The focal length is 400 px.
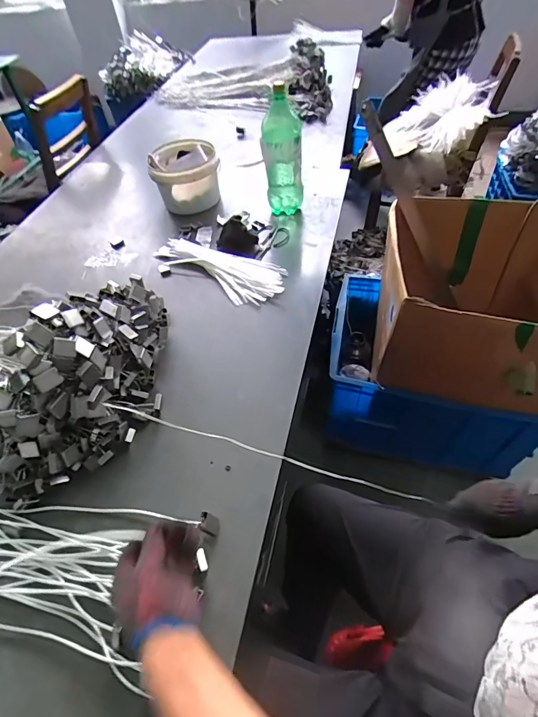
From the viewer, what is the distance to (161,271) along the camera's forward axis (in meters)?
0.999

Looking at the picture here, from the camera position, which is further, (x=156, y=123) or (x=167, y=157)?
(x=156, y=123)

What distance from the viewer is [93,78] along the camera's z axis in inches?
90.28

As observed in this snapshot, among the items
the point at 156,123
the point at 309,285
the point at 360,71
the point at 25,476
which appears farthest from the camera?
the point at 360,71

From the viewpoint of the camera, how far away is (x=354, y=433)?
1.315 m

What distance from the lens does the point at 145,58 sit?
1.711m

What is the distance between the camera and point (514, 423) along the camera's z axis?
1020 mm

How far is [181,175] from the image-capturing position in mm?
1022

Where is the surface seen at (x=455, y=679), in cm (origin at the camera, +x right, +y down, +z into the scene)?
(18.3, 31.4, 38.7)

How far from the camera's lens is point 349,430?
1.315 m

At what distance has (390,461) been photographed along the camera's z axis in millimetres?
1364

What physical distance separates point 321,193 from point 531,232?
1.838ft

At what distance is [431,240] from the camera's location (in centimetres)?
111.9

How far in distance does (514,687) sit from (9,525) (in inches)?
25.98

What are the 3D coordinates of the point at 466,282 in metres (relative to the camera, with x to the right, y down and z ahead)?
(0.595, -0.230, 1.192)

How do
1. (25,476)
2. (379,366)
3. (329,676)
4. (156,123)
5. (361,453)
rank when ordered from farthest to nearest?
(156,123)
(361,453)
(379,366)
(25,476)
(329,676)

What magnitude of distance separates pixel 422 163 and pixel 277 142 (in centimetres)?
65.7

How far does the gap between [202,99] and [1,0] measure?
1.320m

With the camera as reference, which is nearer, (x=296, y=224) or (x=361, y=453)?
(x=296, y=224)

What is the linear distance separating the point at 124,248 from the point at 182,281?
0.810ft

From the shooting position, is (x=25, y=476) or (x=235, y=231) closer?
(x=25, y=476)

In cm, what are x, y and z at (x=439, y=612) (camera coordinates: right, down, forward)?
(19.5, 29.1, 45.3)

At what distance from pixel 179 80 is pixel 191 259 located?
1.266 m
